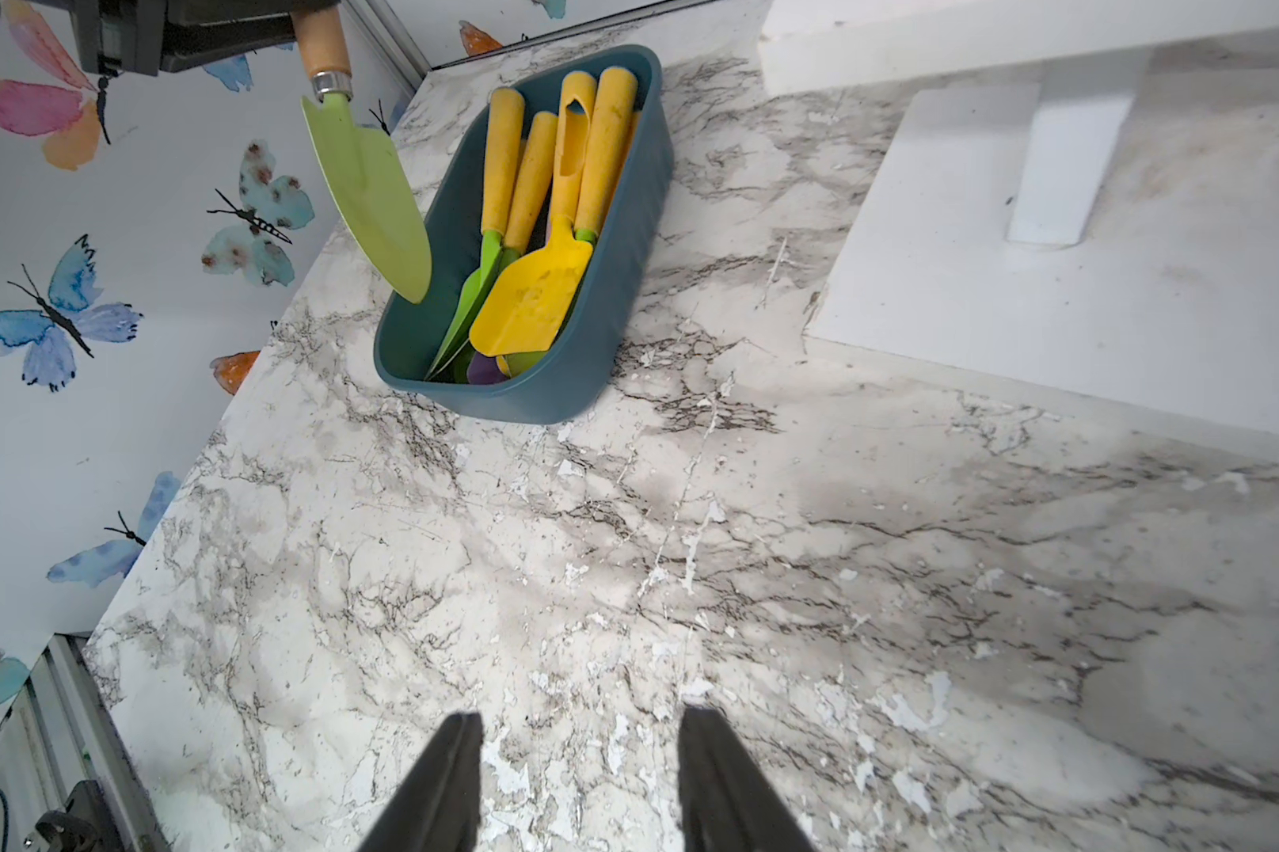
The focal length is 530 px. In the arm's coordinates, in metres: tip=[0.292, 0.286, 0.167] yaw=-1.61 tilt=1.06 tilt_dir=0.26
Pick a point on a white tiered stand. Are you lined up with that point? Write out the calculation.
White tiered stand: at (1082, 257)
Where the gripper would land, going straight down: (751, 761)
Error right in the image ≈ 0.164 m
Error up in the image ≈ 0.169 m
Image right, in the arm's axes = (cos(yaw), sin(yaw)) = (cos(-1.61), sin(-1.61)) = (-0.039, -0.999)
Image up, in the arm's axes = (-sin(yaw), cos(yaw)) = (0.999, -0.039)
Move = error right × image right + error up × image up = 0.164 × (-0.039, -0.999) + 0.169 × (0.999, -0.039) = (0.162, -0.170) m
New position = tip + move = (0.292, 0.286) + (0.162, -0.170) = (0.454, 0.116) m
Length of the move = √(0.162² + (-0.170)²) = 0.235 m
Lined up (within 0.02 m)? 0.235 ≥ 0.02, so no
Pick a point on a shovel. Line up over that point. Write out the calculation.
Shovel: at (359, 158)
Where the gripper would land, going straight down: (751, 761)
Error right in the image ≈ -0.112 m
Error up in the image ≈ 0.233 m
Image right, in the arm's axes = (cos(yaw), sin(yaw)) = (cos(-1.61), sin(-1.61)) = (-0.039, -0.999)
Image up, in the arm's axes = (-sin(yaw), cos(yaw)) = (0.999, -0.039)
Move = error right × image right + error up × image up = -0.112 × (-0.039, -0.999) + 0.233 × (0.999, -0.039) = (0.237, 0.103) m
New position = tip + move = (0.292, 0.286) + (0.237, 0.103) = (0.529, 0.389) m
Length of the move = √(0.237² + 0.103²) = 0.258 m
Lined up to begin with (within 0.02 m)? 0.258 ≥ 0.02, so no
